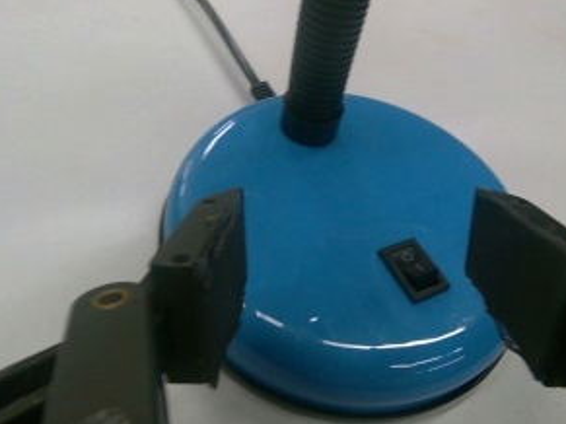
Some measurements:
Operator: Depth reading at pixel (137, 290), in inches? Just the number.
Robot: 2.7
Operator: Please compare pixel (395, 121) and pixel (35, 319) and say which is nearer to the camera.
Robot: pixel (35, 319)
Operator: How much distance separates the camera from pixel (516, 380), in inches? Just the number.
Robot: 5.6
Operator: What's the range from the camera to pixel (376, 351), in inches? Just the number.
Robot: 4.7
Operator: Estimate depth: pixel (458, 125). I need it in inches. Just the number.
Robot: 9.1
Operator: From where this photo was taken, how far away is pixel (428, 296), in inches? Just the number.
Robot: 5.1
